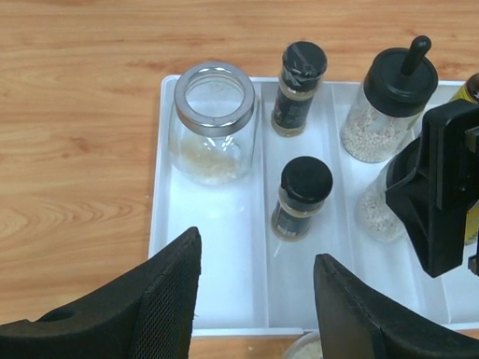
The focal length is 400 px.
(1) I need the width of the round black-capped bottle @ (303, 70). In centimeters, please. Number only.
Solution: 3.5
(2) please estimate depth for the round black-capped bottle @ (303, 70)
In centimeters, please. Number only.
Solution: 35.7
(3) How far is the white divided tray from me, looking through this camera (centimeters)? Number only.
Solution: 39.4
